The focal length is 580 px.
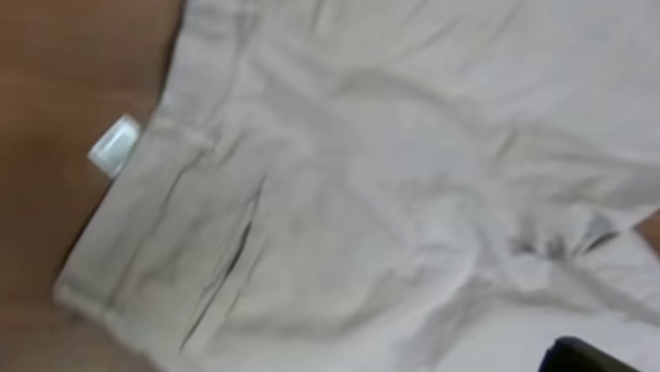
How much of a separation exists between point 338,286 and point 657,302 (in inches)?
11.34

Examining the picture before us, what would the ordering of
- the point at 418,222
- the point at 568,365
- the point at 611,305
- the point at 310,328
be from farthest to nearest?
1. the point at 611,305
2. the point at 418,222
3. the point at 310,328
4. the point at 568,365

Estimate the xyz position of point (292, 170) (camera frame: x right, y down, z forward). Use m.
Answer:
(-0.029, -0.012, 0.439)

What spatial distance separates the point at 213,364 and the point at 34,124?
215mm

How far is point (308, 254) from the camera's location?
1.468ft

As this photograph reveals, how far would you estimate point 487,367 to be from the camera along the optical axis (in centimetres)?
48.7

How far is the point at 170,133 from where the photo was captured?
41.2 cm

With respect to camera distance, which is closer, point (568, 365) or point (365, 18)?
point (568, 365)

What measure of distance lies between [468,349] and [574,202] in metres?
0.152

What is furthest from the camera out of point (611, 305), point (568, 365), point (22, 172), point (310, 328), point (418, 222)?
point (611, 305)

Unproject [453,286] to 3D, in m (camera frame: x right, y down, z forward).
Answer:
(0.098, 0.080, 0.481)

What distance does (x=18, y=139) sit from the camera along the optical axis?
0.384 m

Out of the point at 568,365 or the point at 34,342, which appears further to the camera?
the point at 34,342

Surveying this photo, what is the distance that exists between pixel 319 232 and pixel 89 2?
0.241 metres

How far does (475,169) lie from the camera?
479 mm

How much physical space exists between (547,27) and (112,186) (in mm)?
371

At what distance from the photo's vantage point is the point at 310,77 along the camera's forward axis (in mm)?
437

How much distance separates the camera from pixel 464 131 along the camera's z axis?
474 millimetres

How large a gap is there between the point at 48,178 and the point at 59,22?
0.366 feet

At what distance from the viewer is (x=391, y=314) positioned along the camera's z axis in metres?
0.461

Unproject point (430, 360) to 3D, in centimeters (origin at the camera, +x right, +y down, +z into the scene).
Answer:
(7.8, 13.7, 47.1)

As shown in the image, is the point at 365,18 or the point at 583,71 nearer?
the point at 365,18

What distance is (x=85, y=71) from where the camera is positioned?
393 mm
